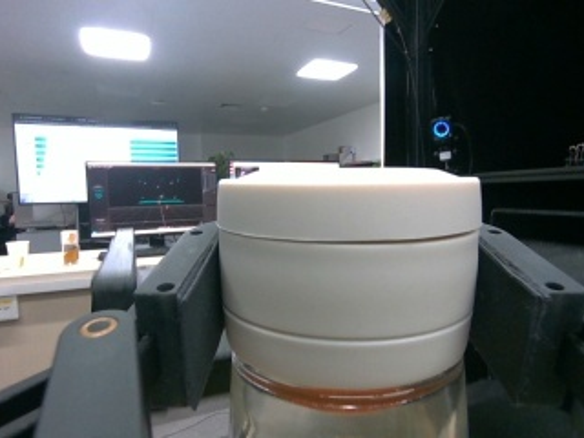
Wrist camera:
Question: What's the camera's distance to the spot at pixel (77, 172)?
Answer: That's 376.0 cm.

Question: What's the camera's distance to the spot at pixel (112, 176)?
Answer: That's 161.8 cm.

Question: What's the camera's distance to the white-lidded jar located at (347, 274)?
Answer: That's 6.5 cm.

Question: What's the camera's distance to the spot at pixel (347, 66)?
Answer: That's 437.5 cm.

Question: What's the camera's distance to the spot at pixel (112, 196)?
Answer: That's 161.9 cm.

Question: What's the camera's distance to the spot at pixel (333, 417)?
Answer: That's 6.9 cm.

